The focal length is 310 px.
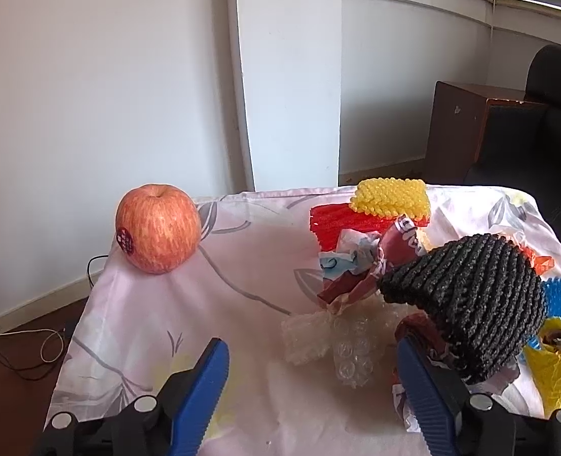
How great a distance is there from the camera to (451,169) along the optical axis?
0.797m

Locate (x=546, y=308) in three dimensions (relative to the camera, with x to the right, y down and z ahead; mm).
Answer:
(148, 41, 123)

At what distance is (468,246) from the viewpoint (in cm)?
14.3

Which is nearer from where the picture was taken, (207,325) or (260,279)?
(207,325)

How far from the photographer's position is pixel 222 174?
3.046 ft

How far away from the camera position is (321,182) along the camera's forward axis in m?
0.945

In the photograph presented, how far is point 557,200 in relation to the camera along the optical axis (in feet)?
1.833

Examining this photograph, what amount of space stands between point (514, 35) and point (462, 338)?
1642 mm

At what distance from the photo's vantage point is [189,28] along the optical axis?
0.657m

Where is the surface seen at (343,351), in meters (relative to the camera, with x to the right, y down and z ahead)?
(0.036, 0.072, 0.170)

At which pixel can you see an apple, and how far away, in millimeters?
[157, 228], 245 millimeters

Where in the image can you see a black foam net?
(474, 294)

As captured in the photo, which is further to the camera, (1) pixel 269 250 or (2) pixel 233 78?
(2) pixel 233 78

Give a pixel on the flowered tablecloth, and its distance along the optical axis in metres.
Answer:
[195, 304], 0.243 metres

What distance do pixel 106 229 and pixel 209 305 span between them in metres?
0.789

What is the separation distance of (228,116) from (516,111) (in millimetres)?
841

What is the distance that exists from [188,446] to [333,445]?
11.6 centimetres

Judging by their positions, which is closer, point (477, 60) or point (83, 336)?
point (83, 336)

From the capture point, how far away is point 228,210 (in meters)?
0.328

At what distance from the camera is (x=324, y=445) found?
0.483ft
